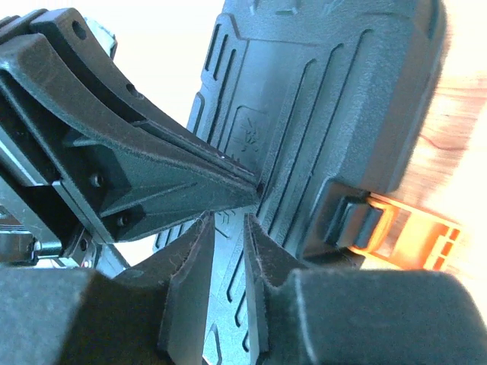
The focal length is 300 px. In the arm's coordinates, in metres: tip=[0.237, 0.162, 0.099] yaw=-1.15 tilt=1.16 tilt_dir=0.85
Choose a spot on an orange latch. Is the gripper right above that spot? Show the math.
Orange latch: pixel (428, 237)
Spot straight below the gripper: (259, 219)
Gap right in the picture ≈ 0.070 m
Gap up in the picture ≈ -0.010 m
Picture right, in the arm's axes = (cos(yaw), sin(yaw)) = (cos(-1.15), sin(-1.15)) = (0.408, -0.913)
Picture up, in the arm's axes = (-sin(yaw), cos(yaw)) = (0.913, 0.408)
Move = gap right · picture right + gap up · picture up = 0.070 · (0.408, -0.913) + (-0.010) · (0.913, 0.408) = (0.019, -0.068) m
New position = tip + move = (0.237, 0.162) + (0.019, -0.068) = (0.256, 0.094) m
Distance to move = √(0.019² + (-0.068)²) = 0.071 m
Lined up (within 0.02 m)? 0.071 ≥ 0.02, so no
